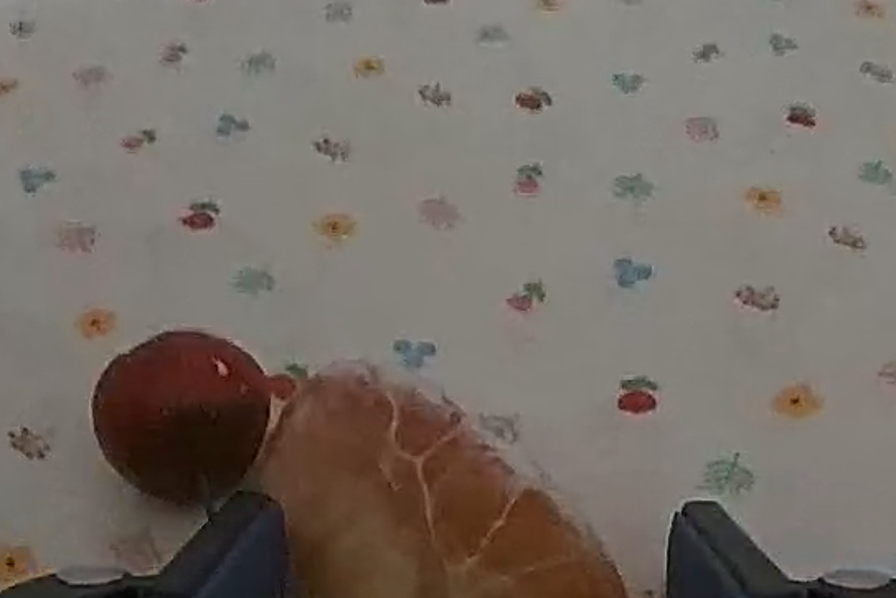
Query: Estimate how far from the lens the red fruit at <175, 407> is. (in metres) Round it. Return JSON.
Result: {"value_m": 0.17}
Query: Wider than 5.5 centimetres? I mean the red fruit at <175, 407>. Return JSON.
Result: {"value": false}
